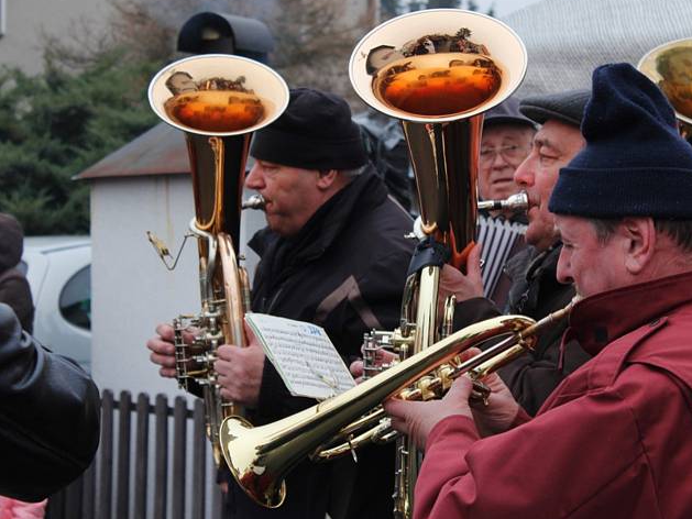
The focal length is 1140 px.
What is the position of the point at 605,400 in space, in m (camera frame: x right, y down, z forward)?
(0.44, 0.24, 1.93)

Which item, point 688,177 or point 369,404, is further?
point 369,404

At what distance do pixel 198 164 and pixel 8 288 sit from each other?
115 inches

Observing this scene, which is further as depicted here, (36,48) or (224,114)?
(36,48)

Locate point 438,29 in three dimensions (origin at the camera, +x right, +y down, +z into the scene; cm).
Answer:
(25, -62, 308)

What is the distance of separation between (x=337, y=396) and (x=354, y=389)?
0.24 ft

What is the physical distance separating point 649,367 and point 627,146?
0.44 m

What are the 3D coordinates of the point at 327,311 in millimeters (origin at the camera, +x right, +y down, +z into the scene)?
(-58, 162, 3520)

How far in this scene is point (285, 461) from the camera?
8.74 feet

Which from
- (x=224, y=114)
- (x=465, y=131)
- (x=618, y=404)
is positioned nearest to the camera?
(x=618, y=404)

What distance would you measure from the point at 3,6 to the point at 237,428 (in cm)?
1666

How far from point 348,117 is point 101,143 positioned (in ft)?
36.2

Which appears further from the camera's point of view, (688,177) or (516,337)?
(516,337)

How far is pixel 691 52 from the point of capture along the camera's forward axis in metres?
3.06

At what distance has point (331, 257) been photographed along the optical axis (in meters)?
3.68

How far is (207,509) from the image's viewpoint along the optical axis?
19.7 ft

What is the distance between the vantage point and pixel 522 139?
4.25m

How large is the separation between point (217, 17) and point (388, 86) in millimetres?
3019

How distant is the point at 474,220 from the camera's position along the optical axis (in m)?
3.00

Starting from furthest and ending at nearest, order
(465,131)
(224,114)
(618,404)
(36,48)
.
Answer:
(36,48) > (224,114) > (465,131) > (618,404)

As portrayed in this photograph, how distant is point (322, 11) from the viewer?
16564mm

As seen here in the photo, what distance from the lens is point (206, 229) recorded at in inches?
152

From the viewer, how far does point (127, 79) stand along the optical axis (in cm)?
1538
